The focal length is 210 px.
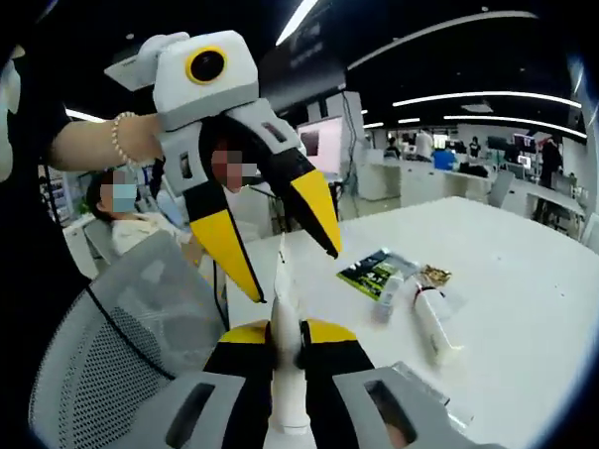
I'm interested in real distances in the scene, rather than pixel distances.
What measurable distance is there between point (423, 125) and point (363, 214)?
3.521 m

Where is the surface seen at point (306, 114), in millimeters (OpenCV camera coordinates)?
(215, -2812, 4853)

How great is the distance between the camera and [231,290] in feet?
1.277

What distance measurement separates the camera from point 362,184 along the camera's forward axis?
12.248ft

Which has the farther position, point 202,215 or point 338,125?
point 338,125

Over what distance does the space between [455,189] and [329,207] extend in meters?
2.894

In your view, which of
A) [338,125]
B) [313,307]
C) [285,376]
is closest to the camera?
[285,376]

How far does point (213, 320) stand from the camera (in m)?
0.293

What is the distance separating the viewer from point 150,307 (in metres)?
0.188

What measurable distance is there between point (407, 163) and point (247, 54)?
11.906ft

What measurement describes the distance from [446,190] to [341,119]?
2.232 m

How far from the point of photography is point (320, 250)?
52.9 centimetres

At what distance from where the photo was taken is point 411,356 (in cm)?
20.1

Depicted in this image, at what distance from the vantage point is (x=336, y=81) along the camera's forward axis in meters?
0.521

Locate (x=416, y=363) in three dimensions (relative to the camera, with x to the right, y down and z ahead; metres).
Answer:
(0.148, 0.170, 0.189)

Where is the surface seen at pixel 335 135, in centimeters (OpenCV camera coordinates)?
(13.6, -33.1, 72.3)

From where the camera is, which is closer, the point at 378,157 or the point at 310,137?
the point at 310,137

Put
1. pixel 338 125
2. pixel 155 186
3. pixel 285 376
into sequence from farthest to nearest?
pixel 155 186 > pixel 338 125 > pixel 285 376

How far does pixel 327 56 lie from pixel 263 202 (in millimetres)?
1428

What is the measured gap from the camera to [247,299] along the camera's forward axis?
0.361 metres

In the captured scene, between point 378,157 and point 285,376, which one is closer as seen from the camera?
point 285,376

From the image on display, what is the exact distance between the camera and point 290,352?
8.3 centimetres

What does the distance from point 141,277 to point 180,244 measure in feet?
2.175
